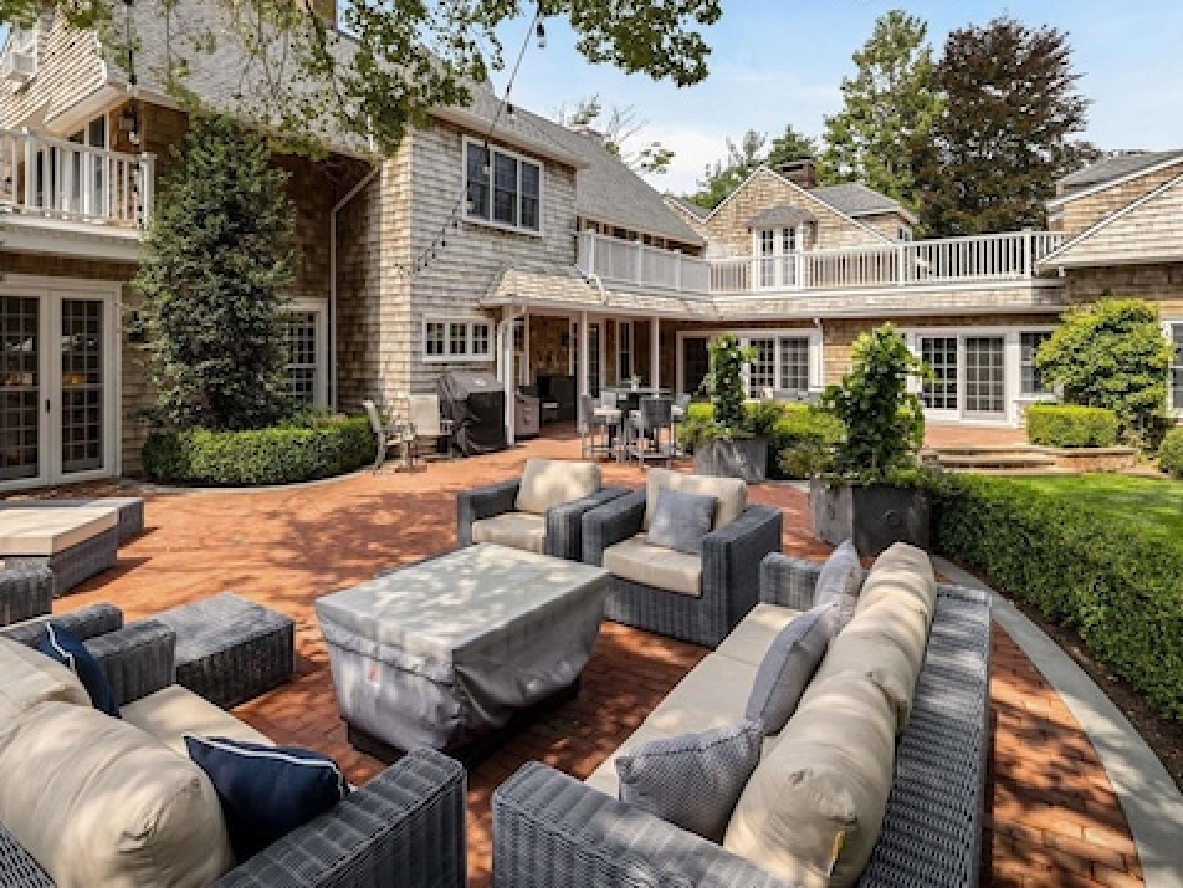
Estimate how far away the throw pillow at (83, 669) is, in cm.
234.0
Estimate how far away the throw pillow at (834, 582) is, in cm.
299.4
